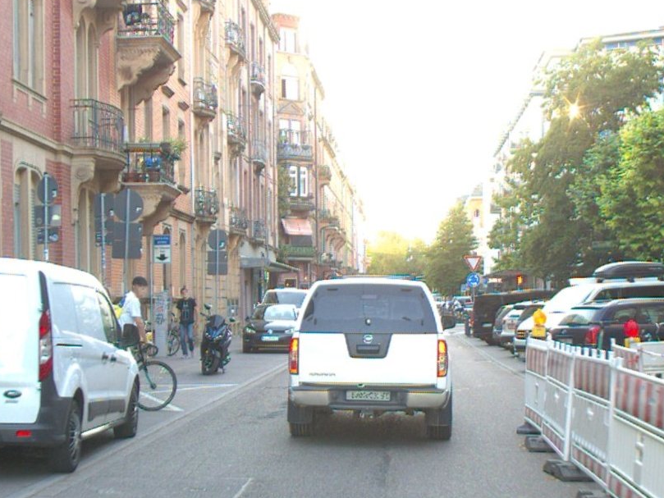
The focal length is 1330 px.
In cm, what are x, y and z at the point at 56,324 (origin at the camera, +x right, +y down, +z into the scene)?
(-236, 61, 1133)

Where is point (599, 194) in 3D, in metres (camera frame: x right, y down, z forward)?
(11.05, -2.16, 54.77)

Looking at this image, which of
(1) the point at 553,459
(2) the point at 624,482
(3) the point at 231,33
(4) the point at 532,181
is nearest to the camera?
(2) the point at 624,482

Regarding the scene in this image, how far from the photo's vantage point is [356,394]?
46.0ft

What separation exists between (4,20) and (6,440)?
14553 mm

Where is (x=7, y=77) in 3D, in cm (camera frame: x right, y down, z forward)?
(-588, -295, 2408)

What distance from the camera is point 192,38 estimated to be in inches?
1800

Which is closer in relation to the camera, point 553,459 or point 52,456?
point 52,456

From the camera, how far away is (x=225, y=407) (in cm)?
1913

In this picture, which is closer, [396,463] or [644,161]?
[396,463]

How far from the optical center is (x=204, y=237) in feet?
153

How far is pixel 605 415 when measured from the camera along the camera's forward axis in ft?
34.5

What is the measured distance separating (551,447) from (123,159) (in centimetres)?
1757

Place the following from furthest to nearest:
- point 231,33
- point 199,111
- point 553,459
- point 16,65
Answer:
point 231,33 → point 199,111 → point 16,65 → point 553,459

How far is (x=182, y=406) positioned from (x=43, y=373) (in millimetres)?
7990

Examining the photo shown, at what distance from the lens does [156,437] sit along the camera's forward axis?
14.8m

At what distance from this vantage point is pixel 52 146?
26754mm

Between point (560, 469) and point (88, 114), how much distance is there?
20.1 m

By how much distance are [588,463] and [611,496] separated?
1.38 metres

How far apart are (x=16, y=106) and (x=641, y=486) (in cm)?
1804

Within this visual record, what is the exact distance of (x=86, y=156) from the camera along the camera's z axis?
92.2 feet

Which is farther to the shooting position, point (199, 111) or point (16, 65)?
point (199, 111)

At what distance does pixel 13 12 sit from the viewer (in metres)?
24.9
